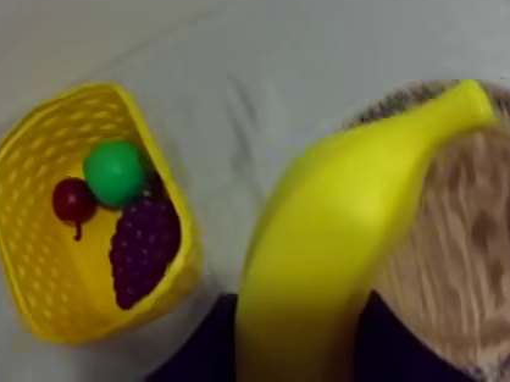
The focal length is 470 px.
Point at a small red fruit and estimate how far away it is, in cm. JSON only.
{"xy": [73, 200], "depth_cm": 45.9}
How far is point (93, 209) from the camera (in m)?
0.476
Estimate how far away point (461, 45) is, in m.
0.521
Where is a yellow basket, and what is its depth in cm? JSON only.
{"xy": [22, 254], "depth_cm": 39.3}
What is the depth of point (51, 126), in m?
0.448
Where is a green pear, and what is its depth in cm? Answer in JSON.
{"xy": [116, 171], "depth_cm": 44.9}
